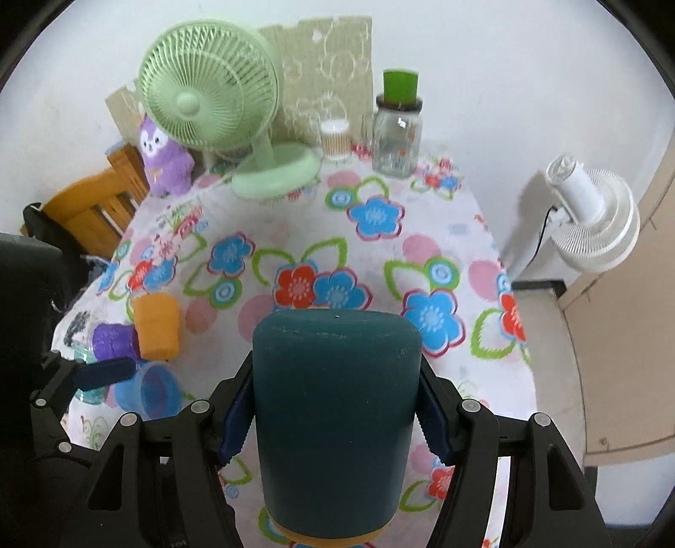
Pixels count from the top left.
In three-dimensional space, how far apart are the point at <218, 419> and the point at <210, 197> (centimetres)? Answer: Straight line: 49 centimetres.
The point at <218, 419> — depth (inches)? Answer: Around 3 inches.
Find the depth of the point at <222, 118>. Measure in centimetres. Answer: About 25 centimetres.
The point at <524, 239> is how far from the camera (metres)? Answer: About 0.73 metres.
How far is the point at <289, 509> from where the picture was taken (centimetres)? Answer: That's 8 centimetres.
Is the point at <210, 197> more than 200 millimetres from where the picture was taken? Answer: Yes.
